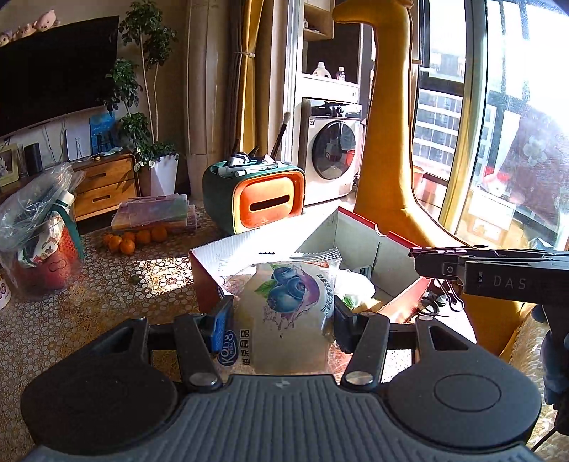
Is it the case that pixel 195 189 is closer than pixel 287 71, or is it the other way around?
pixel 287 71

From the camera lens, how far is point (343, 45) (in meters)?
1.84

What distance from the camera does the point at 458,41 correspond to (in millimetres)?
1532

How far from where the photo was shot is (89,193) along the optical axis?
51.56 inches

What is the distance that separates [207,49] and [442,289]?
1708 millimetres

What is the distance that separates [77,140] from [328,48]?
7.168ft

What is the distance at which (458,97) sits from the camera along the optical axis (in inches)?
72.48

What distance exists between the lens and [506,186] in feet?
4.89

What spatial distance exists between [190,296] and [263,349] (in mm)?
323

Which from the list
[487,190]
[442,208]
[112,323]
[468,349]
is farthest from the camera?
[487,190]

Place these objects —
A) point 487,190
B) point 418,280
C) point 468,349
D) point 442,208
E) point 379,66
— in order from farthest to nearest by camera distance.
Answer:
point 487,190, point 442,208, point 379,66, point 418,280, point 468,349

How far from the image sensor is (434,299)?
0.39 metres

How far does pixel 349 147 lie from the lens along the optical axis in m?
2.08

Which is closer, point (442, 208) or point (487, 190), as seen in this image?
point (442, 208)

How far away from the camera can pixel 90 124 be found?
1.39 m

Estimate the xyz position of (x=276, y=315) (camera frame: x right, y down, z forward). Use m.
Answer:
(-0.002, 0.035, 0.115)

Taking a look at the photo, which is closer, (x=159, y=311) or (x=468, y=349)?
(x=468, y=349)

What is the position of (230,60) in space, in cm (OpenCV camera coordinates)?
(-31.9, -110.4, 138.7)

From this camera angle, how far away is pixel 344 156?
2084mm

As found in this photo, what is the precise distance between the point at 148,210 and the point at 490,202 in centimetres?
226.0

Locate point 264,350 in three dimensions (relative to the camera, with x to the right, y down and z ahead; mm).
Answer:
(-8, 51, 111)

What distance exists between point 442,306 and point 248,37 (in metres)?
1.64

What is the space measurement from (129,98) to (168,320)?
1616 mm
